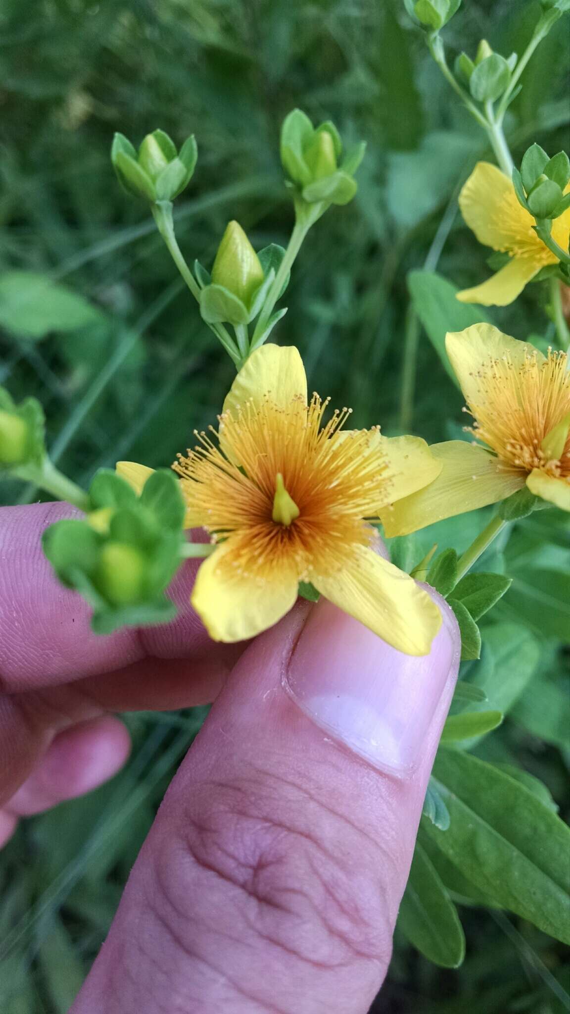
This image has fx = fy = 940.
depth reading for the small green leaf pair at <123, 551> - 7 centimeters.
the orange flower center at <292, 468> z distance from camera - 9 centimeters.
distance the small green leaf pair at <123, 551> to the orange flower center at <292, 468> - 3 centimeters.
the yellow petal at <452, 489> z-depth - 9 centimeters.
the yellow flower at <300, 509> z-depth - 9 centimeters.
